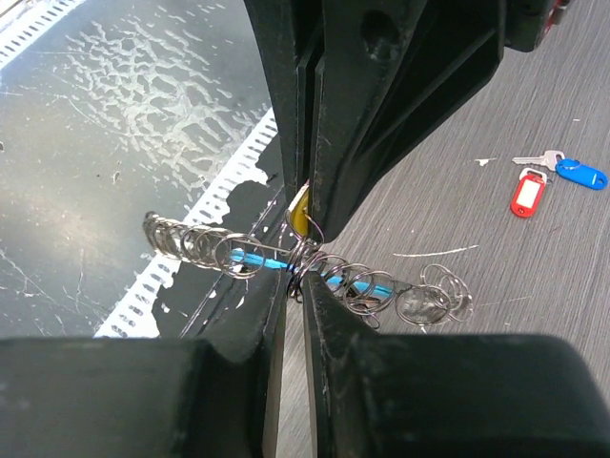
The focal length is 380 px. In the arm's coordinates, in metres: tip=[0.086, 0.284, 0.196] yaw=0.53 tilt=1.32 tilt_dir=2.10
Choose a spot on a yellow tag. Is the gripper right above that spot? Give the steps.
Yellow tag: pixel (297, 213)
Spot straight below the gripper: (296, 349)
Gap right in the image ~ 0.001 m
Gap up in the image ~ 0.010 m
Image right, in the arm's axes = (cos(yaw), sin(yaw)) = (cos(0.53), sin(0.53)) = (0.863, 0.506)
Image up, in the arm's axes = (-sin(yaw), cos(yaw)) = (-0.506, 0.863)
Move = gap right * image right + gap up * image up = 0.001 * (0.863, 0.506) + 0.010 * (-0.506, 0.863) = (-0.004, 0.009) m
New position = tip + move = (0.086, 0.284) + (-0.004, 0.009) = (0.082, 0.293) m
Length of the move = sqrt((-0.004)**2 + 0.009**2) = 0.010 m
Lined up (within 0.02 m)? 0.010 < 0.02, so yes
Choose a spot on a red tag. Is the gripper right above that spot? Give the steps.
Red tag: pixel (524, 194)
Spot straight below the gripper: (296, 349)
Gap right in the image ~ 0.222 m
Gap up in the image ~ 0.144 m
Image right, in the arm's axes = (cos(yaw), sin(yaw)) = (cos(0.53), sin(0.53)) = (0.863, 0.506)
Image up, in the arm's axes = (-sin(yaw), cos(yaw)) = (-0.506, 0.863)
Move = gap right * image right + gap up * image up = 0.222 * (0.863, 0.506) + 0.144 * (-0.506, 0.863) = (0.119, 0.237) m
New position = tip + move = (0.086, 0.284) + (0.119, 0.237) = (0.205, 0.521) m
Length of the move = sqrt(0.119**2 + 0.237**2) = 0.265 m
Lined up (within 0.02 m)? 0.265 >= 0.02, so no
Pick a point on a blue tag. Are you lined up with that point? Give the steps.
Blue tag: pixel (580, 174)
Spot straight below the gripper: (296, 349)
Gap right in the image ~ 0.283 m
Gap up in the image ~ 0.167 m
Image right, in the arm's axes = (cos(yaw), sin(yaw)) = (cos(0.53), sin(0.53)) = (0.863, 0.506)
Image up, in the arm's axes = (-sin(yaw), cos(yaw)) = (-0.506, 0.863)
Move = gap right * image right + gap up * image up = 0.283 * (0.863, 0.506) + 0.167 * (-0.506, 0.863) = (0.160, 0.287) m
New position = tip + move = (0.086, 0.284) + (0.160, 0.287) = (0.246, 0.571) m
Length of the move = sqrt(0.160**2 + 0.287**2) = 0.329 m
Lined up (within 0.02 m)? 0.329 >= 0.02, so no
